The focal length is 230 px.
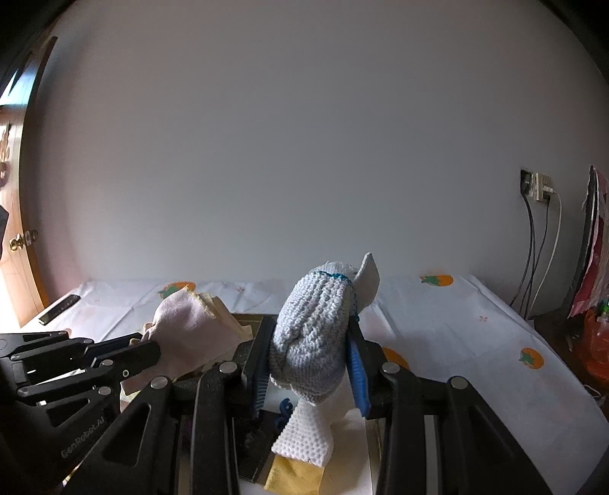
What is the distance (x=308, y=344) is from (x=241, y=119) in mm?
464

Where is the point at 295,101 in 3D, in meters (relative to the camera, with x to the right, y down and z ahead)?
(-0.024, -0.318, 0.383)

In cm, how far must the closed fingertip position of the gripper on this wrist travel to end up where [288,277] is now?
39.0

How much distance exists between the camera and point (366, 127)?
1.312 ft

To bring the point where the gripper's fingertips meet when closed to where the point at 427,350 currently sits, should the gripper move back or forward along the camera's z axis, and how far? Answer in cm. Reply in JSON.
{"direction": "forward", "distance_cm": 15.2}

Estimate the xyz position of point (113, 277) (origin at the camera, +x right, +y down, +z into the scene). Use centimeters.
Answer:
(-59.1, 4.7, 53.0)

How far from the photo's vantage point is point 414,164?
423 millimetres

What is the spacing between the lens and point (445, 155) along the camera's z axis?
411 mm

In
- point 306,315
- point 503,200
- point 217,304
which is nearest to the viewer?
point 306,315

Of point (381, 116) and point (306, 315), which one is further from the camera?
point (381, 116)

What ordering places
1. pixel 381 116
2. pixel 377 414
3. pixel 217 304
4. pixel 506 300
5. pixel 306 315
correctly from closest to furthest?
pixel 377 414 → pixel 306 315 → pixel 217 304 → pixel 381 116 → pixel 506 300

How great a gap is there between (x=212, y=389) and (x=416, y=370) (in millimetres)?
269

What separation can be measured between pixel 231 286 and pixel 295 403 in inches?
13.31

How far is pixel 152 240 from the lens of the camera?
49.1 centimetres

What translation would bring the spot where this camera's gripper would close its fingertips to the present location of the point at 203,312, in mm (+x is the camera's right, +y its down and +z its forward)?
(-72, -2, 15)

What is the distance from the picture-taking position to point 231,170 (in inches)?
17.17

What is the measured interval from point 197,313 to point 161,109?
526mm

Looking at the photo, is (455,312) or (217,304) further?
(455,312)

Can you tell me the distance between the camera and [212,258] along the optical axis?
50.4cm

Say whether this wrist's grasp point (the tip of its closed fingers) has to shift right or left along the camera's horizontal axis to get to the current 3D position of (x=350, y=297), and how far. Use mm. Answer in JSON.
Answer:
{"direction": "right", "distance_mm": 21}

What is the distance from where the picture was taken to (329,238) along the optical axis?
484 millimetres

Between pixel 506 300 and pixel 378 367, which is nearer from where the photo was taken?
pixel 378 367

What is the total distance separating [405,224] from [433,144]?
0.630ft

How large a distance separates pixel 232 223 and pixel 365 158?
12.09 inches

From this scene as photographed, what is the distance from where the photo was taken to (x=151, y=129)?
1.297 ft

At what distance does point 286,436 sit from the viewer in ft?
0.463

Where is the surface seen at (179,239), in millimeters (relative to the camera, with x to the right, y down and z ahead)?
(-301, -52, 489)
